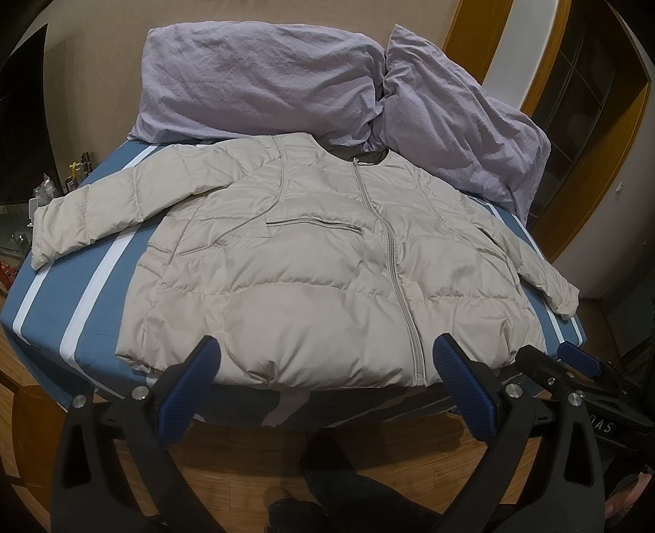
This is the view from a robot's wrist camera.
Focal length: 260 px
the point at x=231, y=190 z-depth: 13.4 inches
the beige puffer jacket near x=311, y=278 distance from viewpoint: 9.6 inches
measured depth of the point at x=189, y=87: 15.8 inches
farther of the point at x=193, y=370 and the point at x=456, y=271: The point at x=456, y=271
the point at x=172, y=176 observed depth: 12.6 inches
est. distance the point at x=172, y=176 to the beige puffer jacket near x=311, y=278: 10.9 inches
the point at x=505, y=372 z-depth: 10.4 inches
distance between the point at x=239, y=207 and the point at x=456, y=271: 11.7 inches
